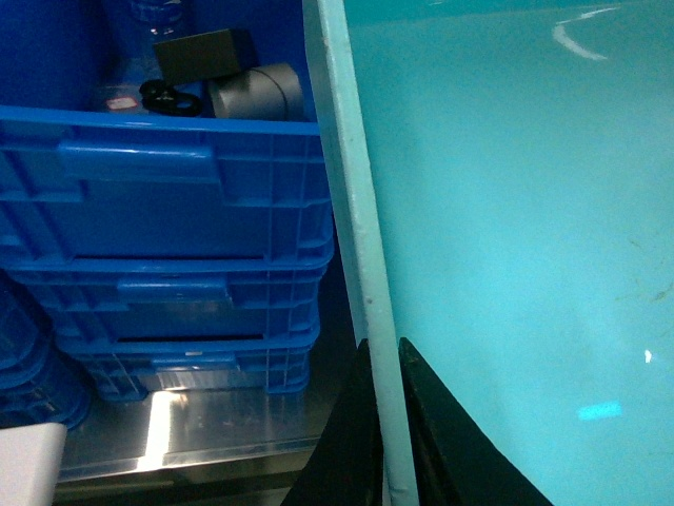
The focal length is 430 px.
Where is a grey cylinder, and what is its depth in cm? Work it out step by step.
Location: (259, 93)
Opposite edges: (213, 104), (301, 89)
Size in the image = √((301 − 213)² + (104 − 89)²) = 89 px
True size ≈ 10.6 cm
Depth = focal length × true size ÷ size in the image = 430 × 10.6 ÷ 89 = 51.2 cm
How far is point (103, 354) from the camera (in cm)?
49.5
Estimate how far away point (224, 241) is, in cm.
37.9
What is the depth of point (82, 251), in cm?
37.1
